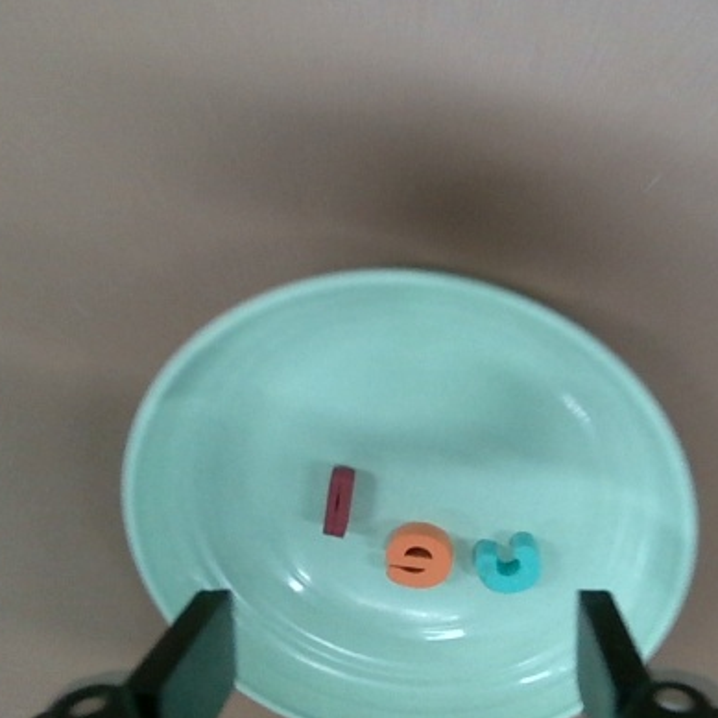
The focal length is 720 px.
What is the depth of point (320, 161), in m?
0.231
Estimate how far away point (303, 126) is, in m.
0.227
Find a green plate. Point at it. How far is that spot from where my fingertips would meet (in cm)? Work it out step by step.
Where the fingertips would meet: pixel (405, 616), depth ≈ 16.4 cm
Green plate: pixel (488, 421), depth ≈ 25.8 cm
Forward = object depth - fingertip depth = 25.8 - 16.4 = 9.4 cm
Right of the fingertips ≈ 2.4 cm
Down from the fingertips ≈ -3.5 cm
Total distance = √(forward² + right² + down²) = √(9.4² + 2.4² + (-3.5)²) = 10.3 cm
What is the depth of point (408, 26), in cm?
21.4
